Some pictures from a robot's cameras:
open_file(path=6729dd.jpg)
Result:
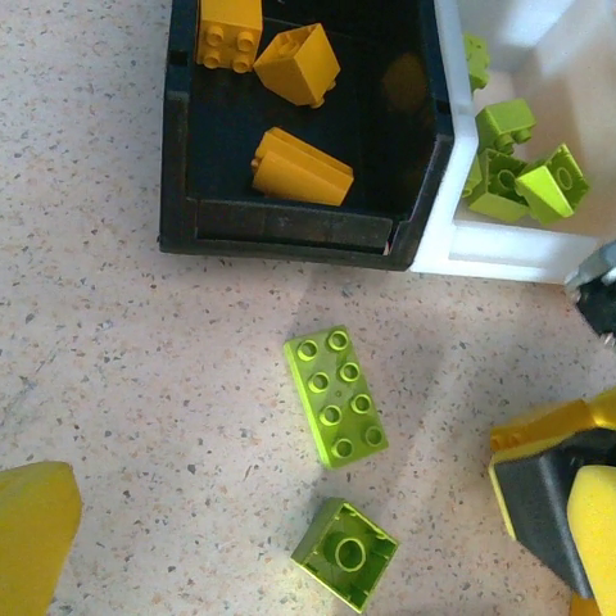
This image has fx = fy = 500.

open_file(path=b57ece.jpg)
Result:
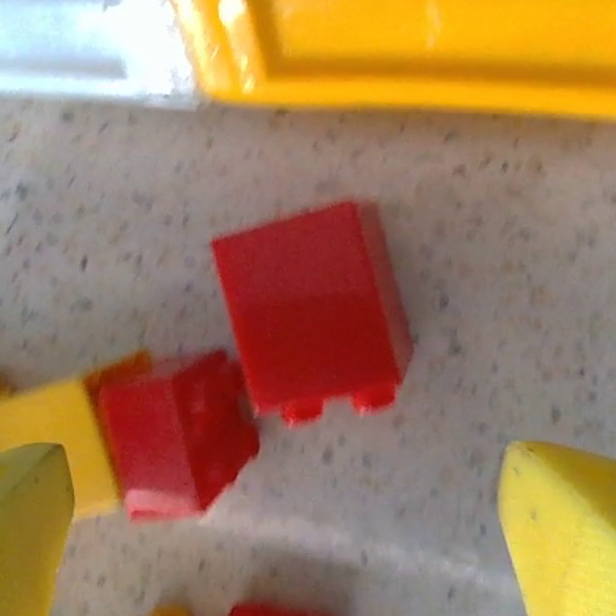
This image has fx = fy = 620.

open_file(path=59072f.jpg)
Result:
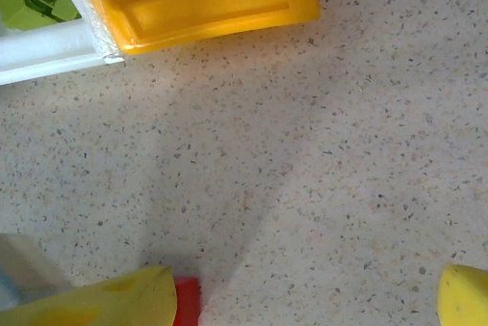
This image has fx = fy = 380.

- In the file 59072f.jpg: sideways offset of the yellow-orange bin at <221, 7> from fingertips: 4.4 cm left
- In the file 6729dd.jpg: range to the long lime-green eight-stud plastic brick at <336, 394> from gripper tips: 14.4 cm
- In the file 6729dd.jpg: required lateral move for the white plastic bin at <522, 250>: Right
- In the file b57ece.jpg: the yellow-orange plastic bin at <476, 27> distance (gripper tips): 7.9 cm
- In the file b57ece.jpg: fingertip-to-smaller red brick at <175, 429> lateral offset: 2.3 cm left
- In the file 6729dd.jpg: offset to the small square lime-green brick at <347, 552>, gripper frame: 1.1 cm right, then 11.5 cm down, then 7.3 cm forward
